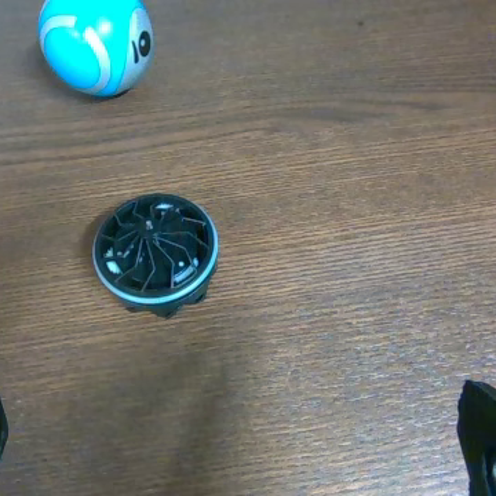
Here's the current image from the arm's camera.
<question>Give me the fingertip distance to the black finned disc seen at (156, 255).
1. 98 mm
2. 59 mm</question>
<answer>1</answer>
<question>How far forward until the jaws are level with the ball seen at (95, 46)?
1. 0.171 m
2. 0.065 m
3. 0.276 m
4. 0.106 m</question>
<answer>1</answer>
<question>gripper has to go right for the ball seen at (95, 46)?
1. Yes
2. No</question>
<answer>2</answer>
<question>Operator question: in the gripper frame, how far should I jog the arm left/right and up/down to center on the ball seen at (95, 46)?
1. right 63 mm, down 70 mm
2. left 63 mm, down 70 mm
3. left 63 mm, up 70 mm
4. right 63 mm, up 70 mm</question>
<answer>3</answer>
